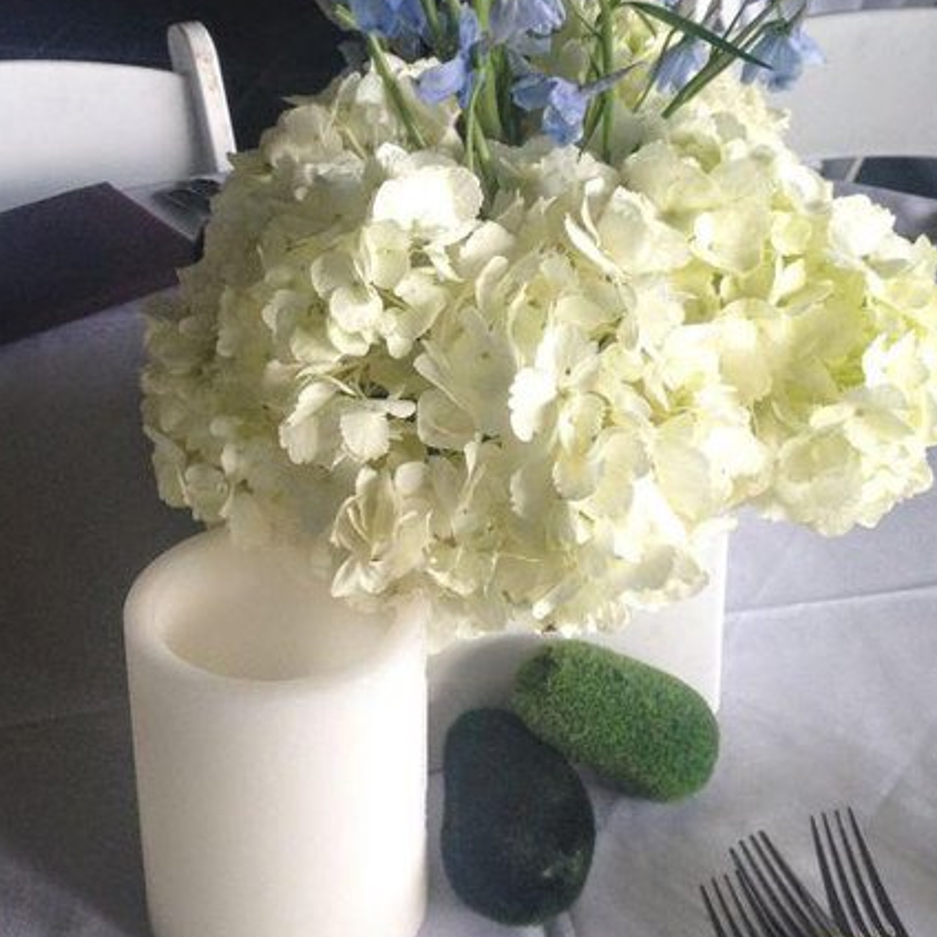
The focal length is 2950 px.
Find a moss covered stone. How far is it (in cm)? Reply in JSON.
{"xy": [617, 719], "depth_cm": 121.1}
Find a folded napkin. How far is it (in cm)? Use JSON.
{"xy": [12, 270], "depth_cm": 162.8}
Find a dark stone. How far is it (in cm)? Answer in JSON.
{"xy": [513, 820], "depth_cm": 117.0}
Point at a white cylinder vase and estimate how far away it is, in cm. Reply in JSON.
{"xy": [275, 770], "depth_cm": 109.1}
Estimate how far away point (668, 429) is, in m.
1.09
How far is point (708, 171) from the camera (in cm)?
114.1
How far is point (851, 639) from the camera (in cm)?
133.8
